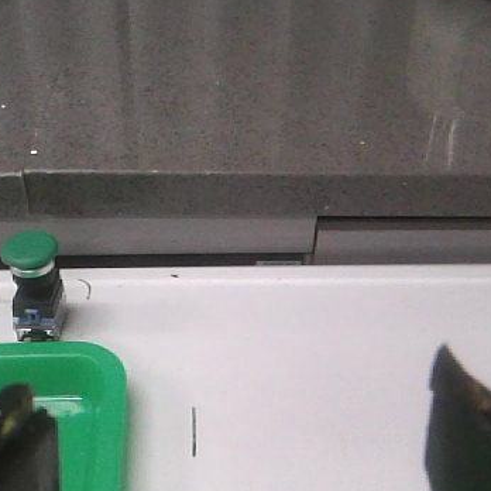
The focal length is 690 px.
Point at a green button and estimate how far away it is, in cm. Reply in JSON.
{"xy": [31, 249], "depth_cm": 47.3}
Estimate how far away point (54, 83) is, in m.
0.644
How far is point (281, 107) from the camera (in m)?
0.620
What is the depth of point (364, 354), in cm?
50.2
